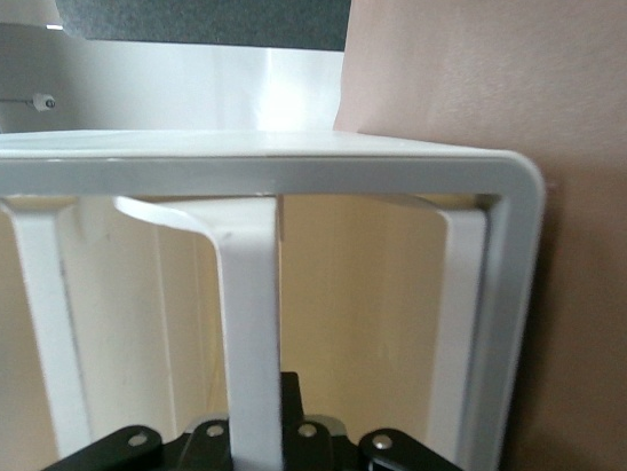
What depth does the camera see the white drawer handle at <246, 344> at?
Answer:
It's roughly 10.4 centimetres from the lens.
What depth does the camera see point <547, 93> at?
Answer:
It's roughly 15.0 centimetres from the lens.
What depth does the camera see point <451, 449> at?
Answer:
It's roughly 16.2 centimetres from the lens.
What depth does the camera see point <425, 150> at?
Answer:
It's roughly 13.3 centimetres from the lens.
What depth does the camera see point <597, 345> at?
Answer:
It's roughly 12.3 centimetres from the lens.
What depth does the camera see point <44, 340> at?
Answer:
It's roughly 14.0 centimetres from the lens.
